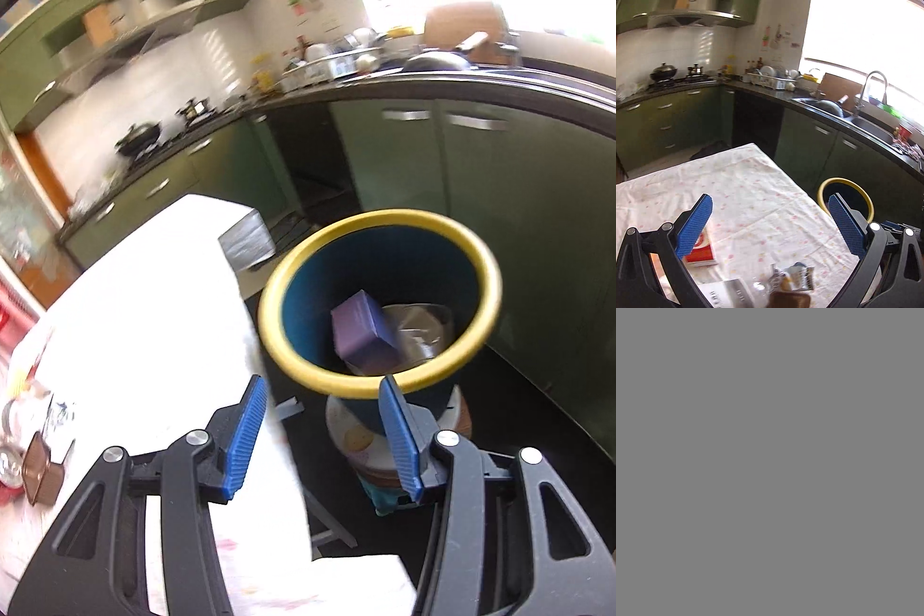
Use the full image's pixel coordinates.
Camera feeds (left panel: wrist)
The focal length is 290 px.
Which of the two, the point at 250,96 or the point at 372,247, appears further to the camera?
the point at 250,96

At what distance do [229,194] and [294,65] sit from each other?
81.5 centimetres

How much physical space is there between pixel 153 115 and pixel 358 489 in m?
2.29

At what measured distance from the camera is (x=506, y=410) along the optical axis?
0.63 metres

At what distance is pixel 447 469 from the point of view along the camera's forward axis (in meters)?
0.06

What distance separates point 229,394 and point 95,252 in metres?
1.68

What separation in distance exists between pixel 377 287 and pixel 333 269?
0.227 ft

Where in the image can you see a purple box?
[362, 332]

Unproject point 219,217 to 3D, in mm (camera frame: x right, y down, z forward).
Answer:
(-169, -172, 521)

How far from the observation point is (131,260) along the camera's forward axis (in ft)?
1.39

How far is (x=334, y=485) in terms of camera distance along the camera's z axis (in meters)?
0.70

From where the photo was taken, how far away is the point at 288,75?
1.14 m

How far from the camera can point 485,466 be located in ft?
0.21

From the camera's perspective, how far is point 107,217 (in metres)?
1.28

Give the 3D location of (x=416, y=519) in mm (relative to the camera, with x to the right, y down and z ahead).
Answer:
(271, 541, 562)

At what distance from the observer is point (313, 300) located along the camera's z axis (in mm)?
356

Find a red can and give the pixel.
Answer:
(0,472)

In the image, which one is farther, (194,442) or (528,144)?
(528,144)

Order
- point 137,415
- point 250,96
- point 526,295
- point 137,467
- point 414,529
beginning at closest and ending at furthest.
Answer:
point 137,467 → point 137,415 → point 526,295 → point 414,529 → point 250,96
